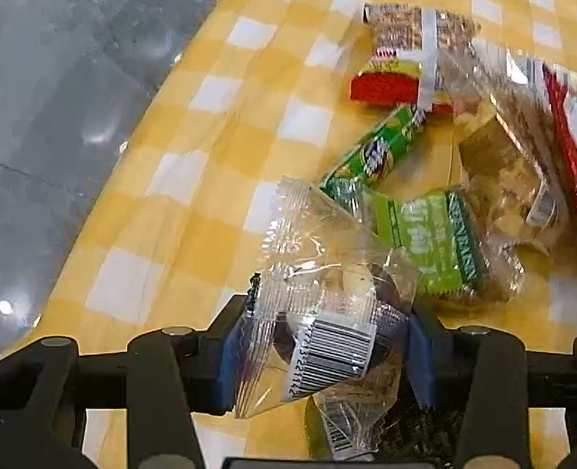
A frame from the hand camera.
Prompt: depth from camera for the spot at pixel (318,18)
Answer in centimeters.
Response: 35.2

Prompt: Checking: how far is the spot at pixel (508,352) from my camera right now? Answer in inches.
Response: 3.6

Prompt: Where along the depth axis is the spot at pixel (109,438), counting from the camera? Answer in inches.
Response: 7.8

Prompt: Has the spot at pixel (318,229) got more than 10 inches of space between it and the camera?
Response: no

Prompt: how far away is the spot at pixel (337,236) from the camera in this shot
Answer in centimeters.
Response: 14.4

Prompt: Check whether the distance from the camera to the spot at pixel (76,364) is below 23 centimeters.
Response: yes

